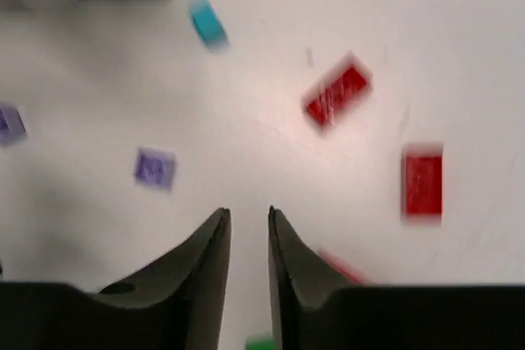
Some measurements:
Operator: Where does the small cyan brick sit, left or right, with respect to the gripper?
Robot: left
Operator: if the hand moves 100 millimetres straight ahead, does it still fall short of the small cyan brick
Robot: yes
